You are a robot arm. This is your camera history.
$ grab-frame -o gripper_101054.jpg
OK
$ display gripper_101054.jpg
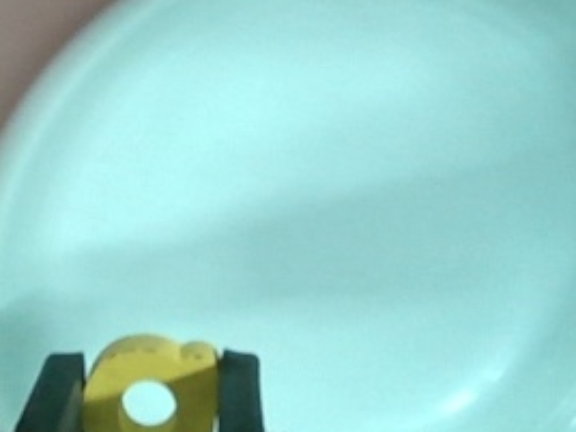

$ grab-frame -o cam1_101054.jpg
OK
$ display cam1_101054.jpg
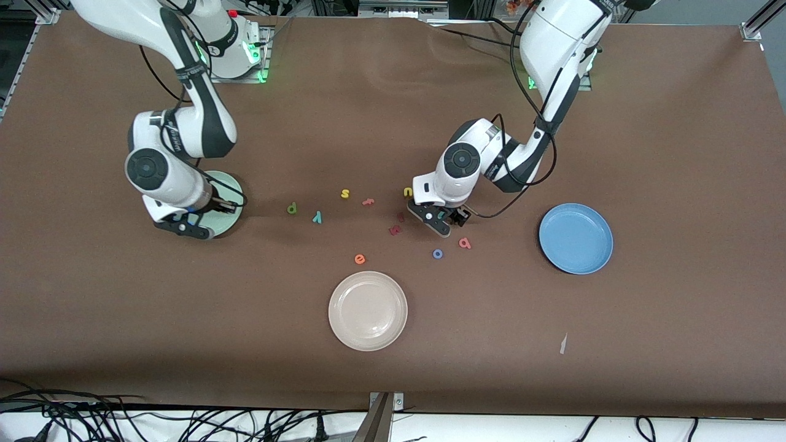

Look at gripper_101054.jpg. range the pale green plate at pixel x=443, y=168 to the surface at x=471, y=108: 1.8 cm
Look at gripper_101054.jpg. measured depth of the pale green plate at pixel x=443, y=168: 22.8 cm
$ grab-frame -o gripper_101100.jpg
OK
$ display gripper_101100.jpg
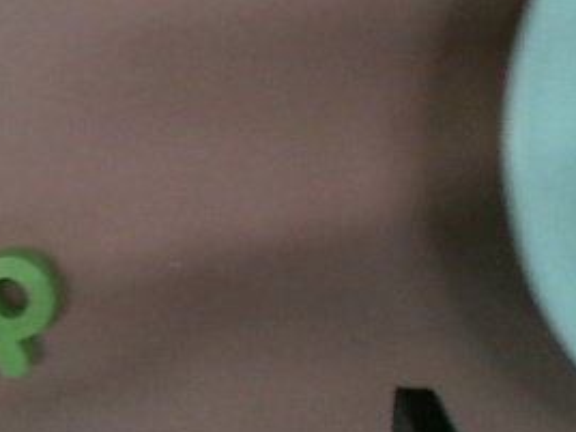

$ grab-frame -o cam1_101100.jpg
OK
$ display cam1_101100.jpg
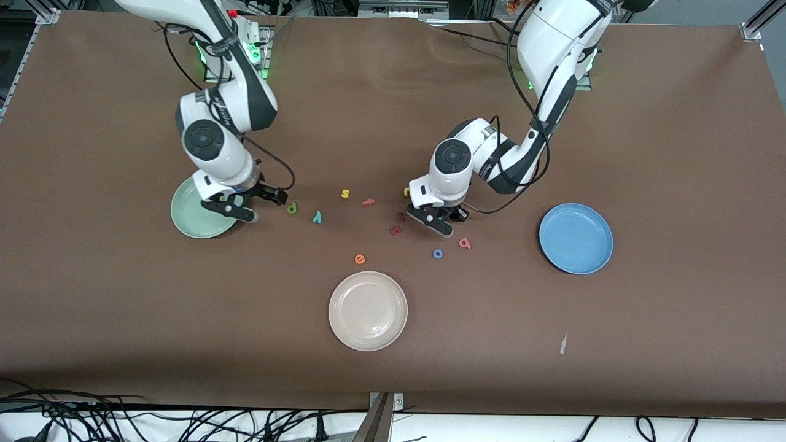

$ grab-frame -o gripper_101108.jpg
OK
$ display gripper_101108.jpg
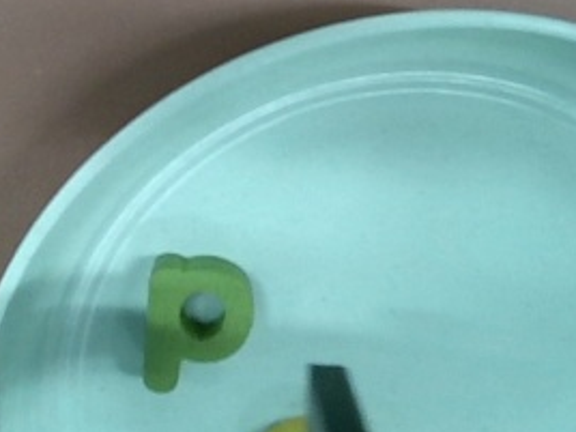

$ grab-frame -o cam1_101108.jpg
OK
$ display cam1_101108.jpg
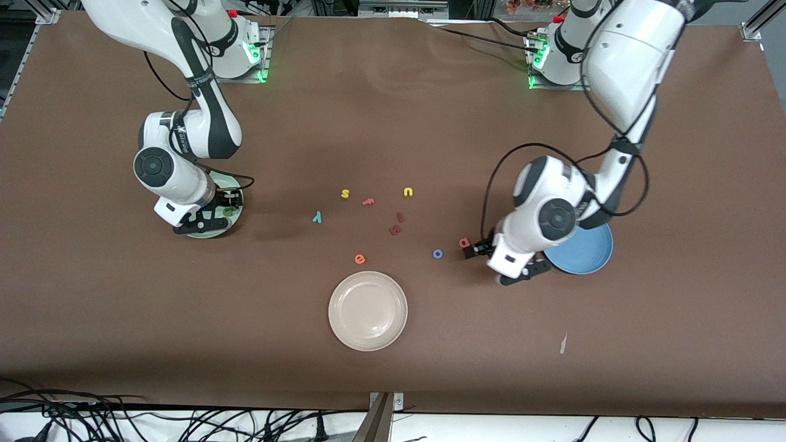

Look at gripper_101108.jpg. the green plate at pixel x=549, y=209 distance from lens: 19.8 cm
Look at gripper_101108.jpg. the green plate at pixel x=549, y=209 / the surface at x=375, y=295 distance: 4.5 cm
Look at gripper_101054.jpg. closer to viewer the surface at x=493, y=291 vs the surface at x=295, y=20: the surface at x=295, y=20
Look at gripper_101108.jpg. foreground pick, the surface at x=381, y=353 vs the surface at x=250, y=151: the surface at x=250, y=151
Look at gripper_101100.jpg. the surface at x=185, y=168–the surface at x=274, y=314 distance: 4.9 cm
